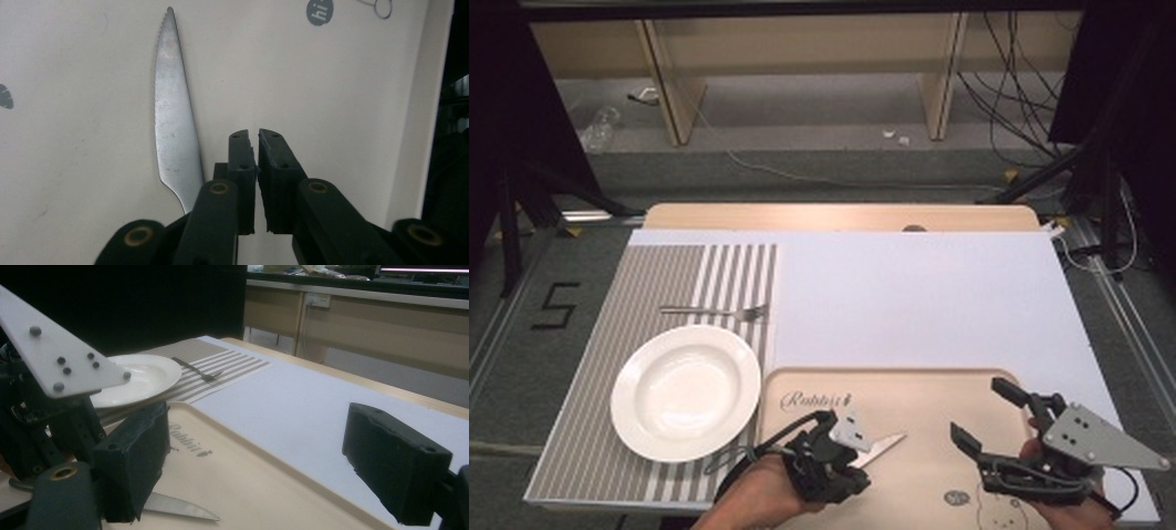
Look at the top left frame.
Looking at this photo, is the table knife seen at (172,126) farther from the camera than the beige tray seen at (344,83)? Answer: No.
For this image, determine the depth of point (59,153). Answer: Looks like 11.4 centimetres.
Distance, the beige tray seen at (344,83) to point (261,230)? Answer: I get 10.5 centimetres.
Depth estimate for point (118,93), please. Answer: The camera is 12.6 centimetres from point (118,93).
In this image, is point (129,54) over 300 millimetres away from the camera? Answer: No.
